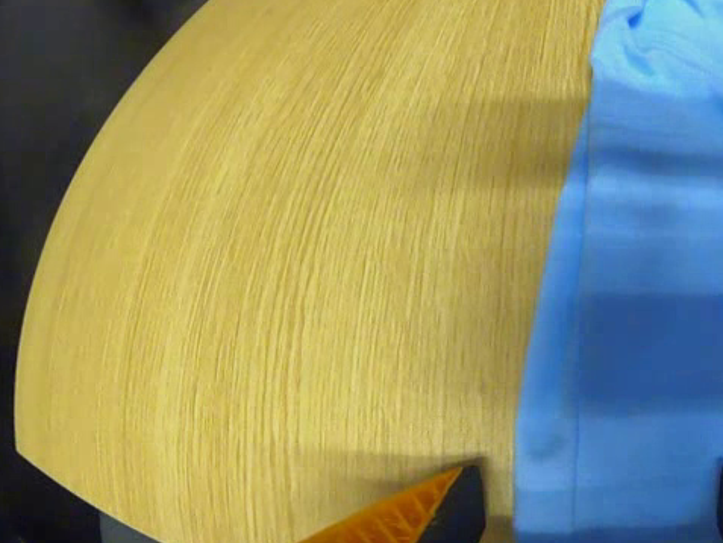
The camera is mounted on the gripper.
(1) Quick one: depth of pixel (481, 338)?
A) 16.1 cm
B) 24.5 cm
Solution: A
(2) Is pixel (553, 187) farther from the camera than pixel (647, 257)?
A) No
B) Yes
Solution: B
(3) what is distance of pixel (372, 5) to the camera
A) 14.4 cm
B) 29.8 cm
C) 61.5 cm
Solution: B
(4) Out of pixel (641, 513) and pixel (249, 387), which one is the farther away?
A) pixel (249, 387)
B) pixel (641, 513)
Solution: A
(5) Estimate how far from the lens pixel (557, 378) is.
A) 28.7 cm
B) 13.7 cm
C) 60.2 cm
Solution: B
